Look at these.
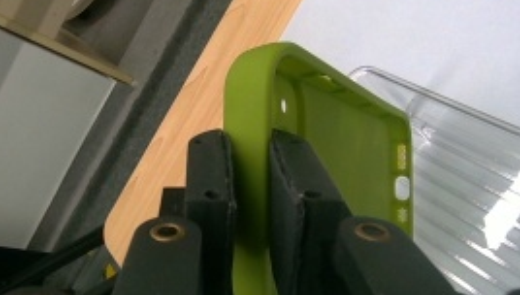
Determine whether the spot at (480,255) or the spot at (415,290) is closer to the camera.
the spot at (415,290)
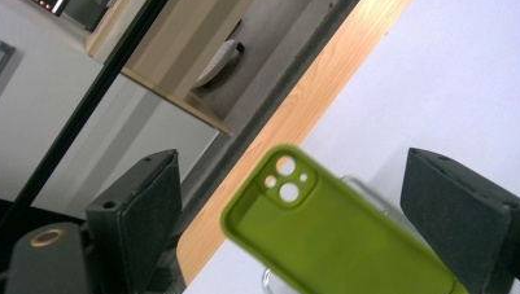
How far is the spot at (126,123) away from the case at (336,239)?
approx 48.1in
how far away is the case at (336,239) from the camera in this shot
Somewhere near 7.3in.
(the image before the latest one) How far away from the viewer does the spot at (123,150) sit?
Maybe 55.4in.
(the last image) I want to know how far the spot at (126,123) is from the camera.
Approximately 48.0in.
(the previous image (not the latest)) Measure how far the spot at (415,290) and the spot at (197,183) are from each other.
Somewhere around 1.6in.
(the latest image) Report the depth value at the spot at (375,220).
It's about 7.1in away.
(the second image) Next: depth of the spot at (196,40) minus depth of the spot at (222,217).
Just about 41.1in.
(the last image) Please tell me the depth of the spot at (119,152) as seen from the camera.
About 49.7in.
